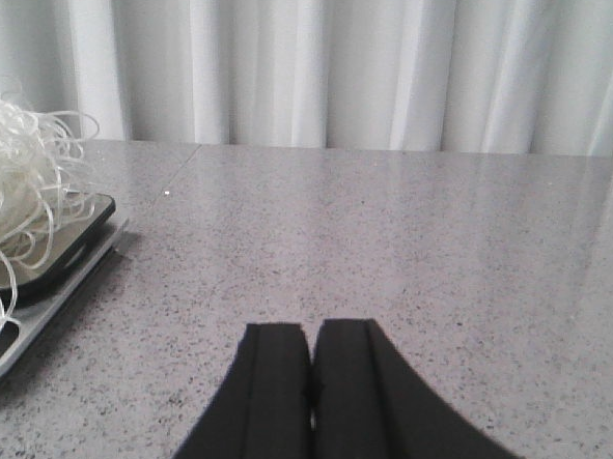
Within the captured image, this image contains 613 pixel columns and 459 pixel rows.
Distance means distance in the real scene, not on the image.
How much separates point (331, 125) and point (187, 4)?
0.24 meters

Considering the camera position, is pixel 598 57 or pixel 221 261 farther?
pixel 598 57

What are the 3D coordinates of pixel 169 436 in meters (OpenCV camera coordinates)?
(-0.059, 0.089, 0.223)

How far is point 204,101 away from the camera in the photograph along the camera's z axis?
0.68 m

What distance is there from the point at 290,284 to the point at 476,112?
1.536 ft

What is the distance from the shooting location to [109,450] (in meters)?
0.21

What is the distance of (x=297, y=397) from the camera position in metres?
0.09

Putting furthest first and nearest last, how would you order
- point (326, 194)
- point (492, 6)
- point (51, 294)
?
point (492, 6)
point (326, 194)
point (51, 294)

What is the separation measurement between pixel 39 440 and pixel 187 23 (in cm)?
56.3

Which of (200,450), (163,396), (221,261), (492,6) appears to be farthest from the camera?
(492,6)

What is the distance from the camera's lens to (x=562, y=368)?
27.6 cm

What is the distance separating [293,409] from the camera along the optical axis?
0.08 m

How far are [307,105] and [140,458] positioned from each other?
539mm

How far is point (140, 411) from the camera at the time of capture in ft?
0.77

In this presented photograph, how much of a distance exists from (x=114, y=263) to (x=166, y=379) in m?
0.14

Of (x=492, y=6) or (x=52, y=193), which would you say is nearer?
(x=52, y=193)

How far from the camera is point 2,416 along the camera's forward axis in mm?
229

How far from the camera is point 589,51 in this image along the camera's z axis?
663 millimetres

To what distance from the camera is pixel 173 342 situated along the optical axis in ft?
0.93

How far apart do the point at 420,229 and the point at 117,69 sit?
1.488ft

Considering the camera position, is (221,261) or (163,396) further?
(221,261)

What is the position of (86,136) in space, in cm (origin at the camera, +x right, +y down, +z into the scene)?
(-30.6, -13.0, 70.9)

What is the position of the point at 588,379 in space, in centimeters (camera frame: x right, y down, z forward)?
(14.5, 7.7, 26.9)
